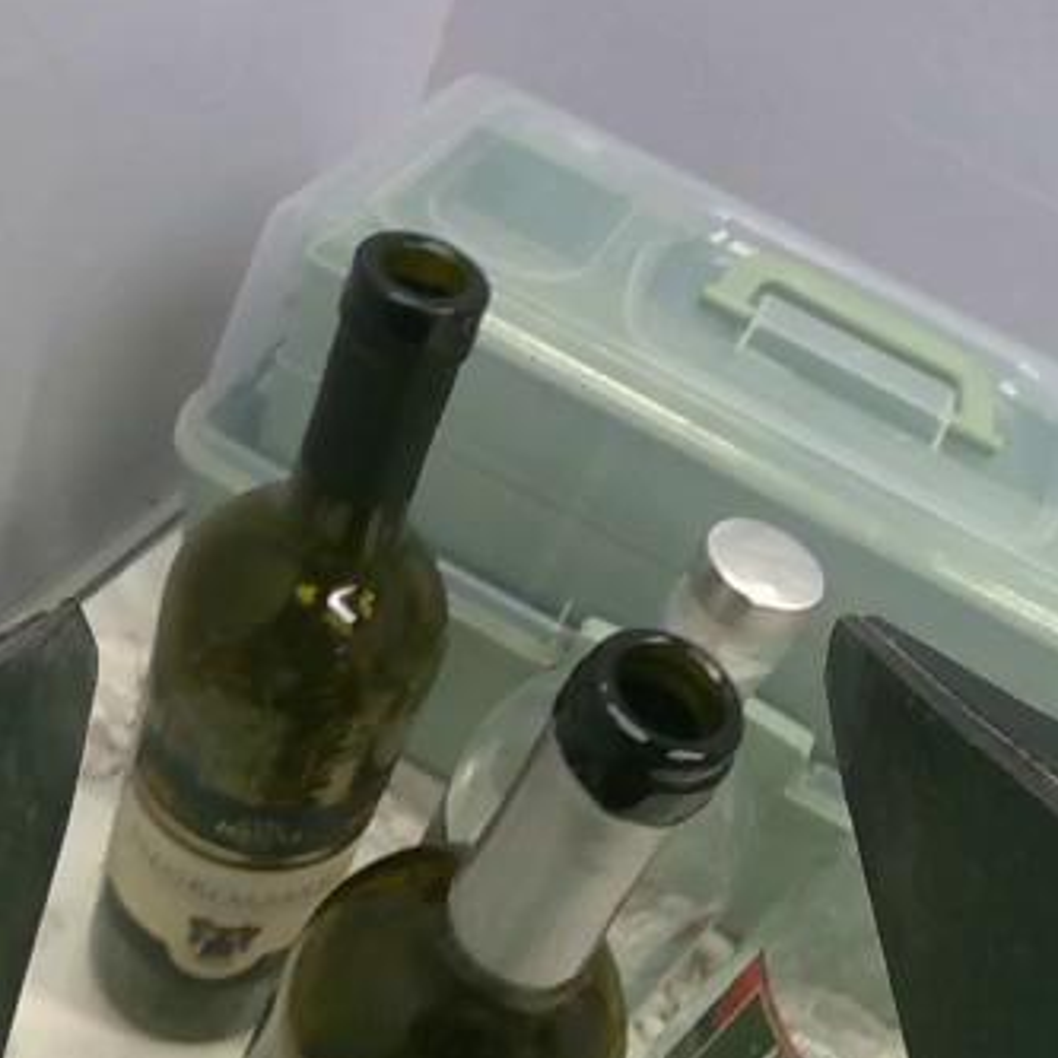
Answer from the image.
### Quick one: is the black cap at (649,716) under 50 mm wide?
Yes

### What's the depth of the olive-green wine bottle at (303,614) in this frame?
It's roughly 29.9 cm from the lens.

